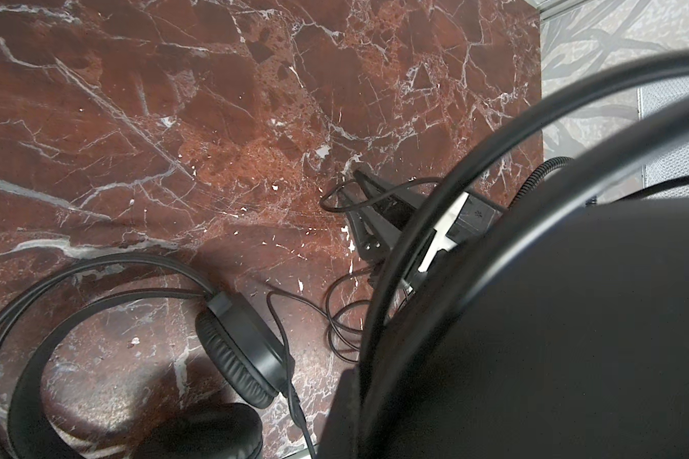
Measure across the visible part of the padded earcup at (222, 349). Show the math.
Physical size ≈ 9.4 cm
Edges: (196, 318), (268, 405)
Size in pixels = √((268 - 196)² + (405 - 318)²) = 113 px
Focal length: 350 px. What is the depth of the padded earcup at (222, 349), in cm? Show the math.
Distance = focal length · physical size / size in pixels = 350 · 9.4 / 113 = 29.1 cm
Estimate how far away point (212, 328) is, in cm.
29.3
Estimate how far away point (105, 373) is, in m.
0.305
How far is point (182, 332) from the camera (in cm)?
34.2
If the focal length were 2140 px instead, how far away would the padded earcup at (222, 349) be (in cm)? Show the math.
Distance = focal length · physical size / size in pixels = 2140 · 9.4 / 113 = 178.0 cm
